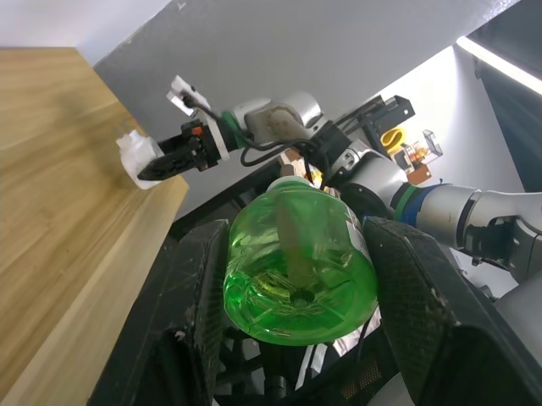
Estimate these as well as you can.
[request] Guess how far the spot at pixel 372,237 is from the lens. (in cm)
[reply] 9.3
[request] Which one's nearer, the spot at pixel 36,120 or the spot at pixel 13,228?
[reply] spot at pixel 13,228
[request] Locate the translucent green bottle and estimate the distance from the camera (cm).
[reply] 298,267, 8.5 centimetres
